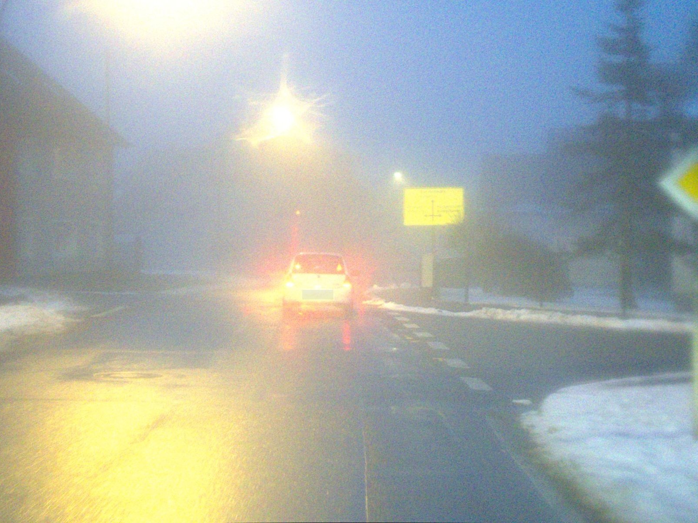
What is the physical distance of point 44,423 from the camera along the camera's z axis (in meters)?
12.6

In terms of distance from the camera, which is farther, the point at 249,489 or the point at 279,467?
the point at 279,467

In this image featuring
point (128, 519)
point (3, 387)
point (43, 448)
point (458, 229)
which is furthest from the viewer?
point (458, 229)

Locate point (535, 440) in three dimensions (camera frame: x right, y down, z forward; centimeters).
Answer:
(153, 146, 1227)

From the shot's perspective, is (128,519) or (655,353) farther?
(655,353)

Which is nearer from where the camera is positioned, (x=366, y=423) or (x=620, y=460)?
(x=620, y=460)

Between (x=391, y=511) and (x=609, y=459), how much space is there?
238 centimetres

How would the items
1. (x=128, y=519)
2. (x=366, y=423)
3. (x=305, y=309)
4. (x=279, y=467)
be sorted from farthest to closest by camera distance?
(x=305, y=309) > (x=366, y=423) > (x=279, y=467) > (x=128, y=519)

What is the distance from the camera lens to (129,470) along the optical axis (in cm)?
1004

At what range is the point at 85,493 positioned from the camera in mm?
9177

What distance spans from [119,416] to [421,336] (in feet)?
182

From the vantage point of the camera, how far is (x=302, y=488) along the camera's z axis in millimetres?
9352

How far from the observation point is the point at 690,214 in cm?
1068

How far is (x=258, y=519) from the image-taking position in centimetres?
830

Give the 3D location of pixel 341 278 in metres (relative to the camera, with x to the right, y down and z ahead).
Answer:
(-0.16, 0.37, 32.57)

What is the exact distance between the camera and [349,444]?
37.8 feet

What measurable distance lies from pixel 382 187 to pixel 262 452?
57402mm

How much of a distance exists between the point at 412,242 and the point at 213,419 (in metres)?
55.4

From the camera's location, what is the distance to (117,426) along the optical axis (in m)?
12.4

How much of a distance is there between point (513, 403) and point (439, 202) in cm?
5267

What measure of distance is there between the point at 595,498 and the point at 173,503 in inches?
99.5

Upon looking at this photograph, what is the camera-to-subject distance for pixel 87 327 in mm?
25715

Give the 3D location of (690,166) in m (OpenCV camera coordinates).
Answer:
(2.44, -0.68, 10.68)
